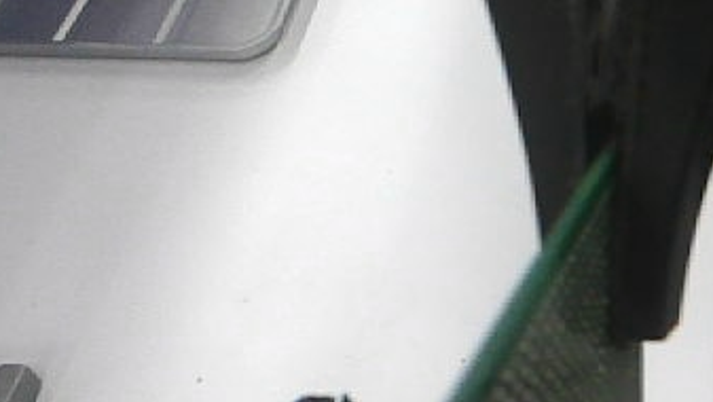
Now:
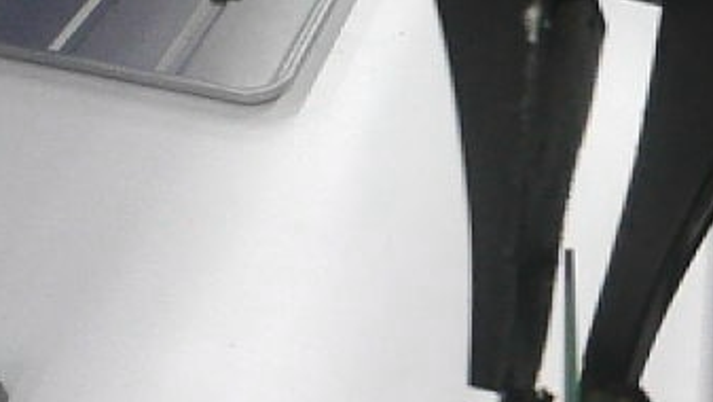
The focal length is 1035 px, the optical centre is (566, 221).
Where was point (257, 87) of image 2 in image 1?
[252, 41]
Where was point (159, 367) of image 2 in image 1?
[179, 330]
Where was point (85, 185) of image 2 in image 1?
[98, 166]
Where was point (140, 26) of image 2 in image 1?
[136, 1]
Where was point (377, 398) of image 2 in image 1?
[391, 331]
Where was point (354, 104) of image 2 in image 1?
[349, 42]
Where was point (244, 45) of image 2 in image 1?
[236, 2]
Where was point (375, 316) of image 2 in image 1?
[383, 250]
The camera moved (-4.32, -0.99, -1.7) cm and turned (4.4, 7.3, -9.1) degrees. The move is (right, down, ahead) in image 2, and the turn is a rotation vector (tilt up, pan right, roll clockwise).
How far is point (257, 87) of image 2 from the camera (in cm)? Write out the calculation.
Same point in image 1: (252, 41)
Lens distortion: small
With the camera's turn undone = (252, 41) rotated by (-4.4, -7.3, 9.1) degrees = (135, 56)
Disparity in x = 135 - 257 = -122 px
Pixels from centre = 135 - 566 = -431 px
Depth = (focal length * move right - pixels from centre * move ahead) / disparity = (1035 * (-4.32) - (-431) * (-1.7)) / (-122) = (-4471.2 - 732.7) / (-122) = -5203.9 / (-122) = 42.7 cm
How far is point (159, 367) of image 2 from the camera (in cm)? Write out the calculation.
Same point in image 1: (179, 330)
Lens distortion: small
With the camera's turn undone = (179, 330) rotated by (-4.4, -7.3, 9.1) degrees = (-4, 342)
Disparity in x = -4 - 159 = -163 px
Pixels from centre = -4 - 566 = -570 px
Depth = (focal length * move right - pixels from centre * move ahead) / disparity = (1035 * (-4.32) - (-570) * (-1.7)) / (-163) = (-4471.2 - 969) / (-163) = -5440.2 / (-163) = 33.4 cm
